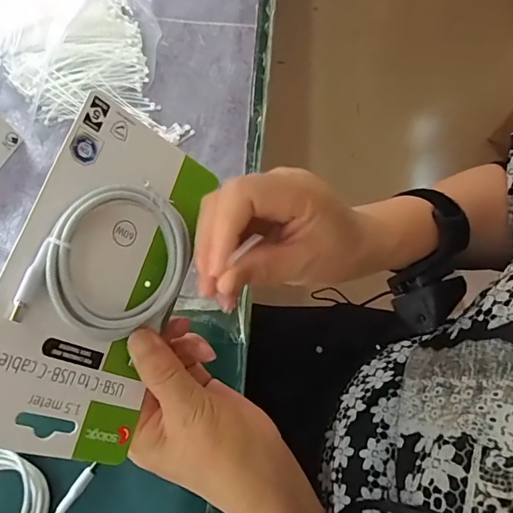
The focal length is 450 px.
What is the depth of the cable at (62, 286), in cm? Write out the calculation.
Opposite edges: (27, 269), (188, 268)
Actual size ≈ 8.5 cm
Apparent size = sqrt((188 - 27)^2 + (269 - 268)^2) = 161 px
Distance from the camera = focal length * actual size / apparent size = 450 * 8.5 / 161 = 23.8 cm
